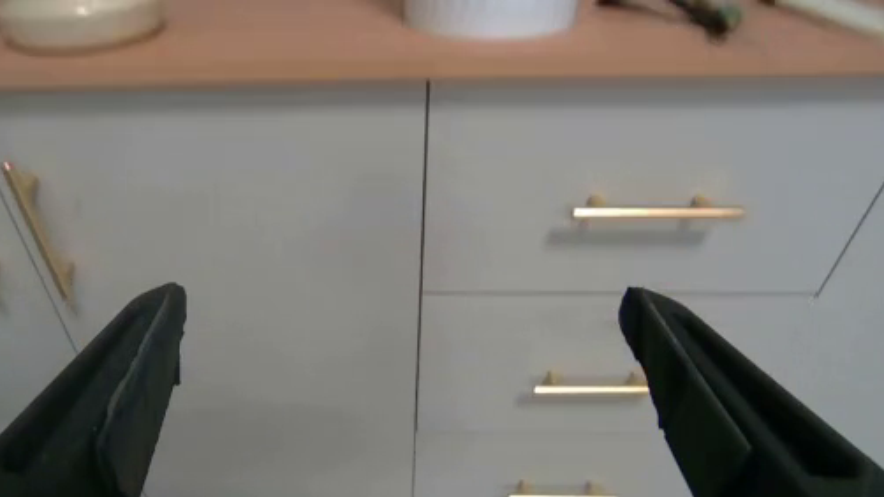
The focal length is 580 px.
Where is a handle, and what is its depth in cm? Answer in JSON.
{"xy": [20, 178], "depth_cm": 46.7}
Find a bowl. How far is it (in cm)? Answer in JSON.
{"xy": [81, 34], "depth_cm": 40.7}
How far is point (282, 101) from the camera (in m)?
0.42
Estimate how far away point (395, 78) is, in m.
0.41
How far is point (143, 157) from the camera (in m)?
0.45
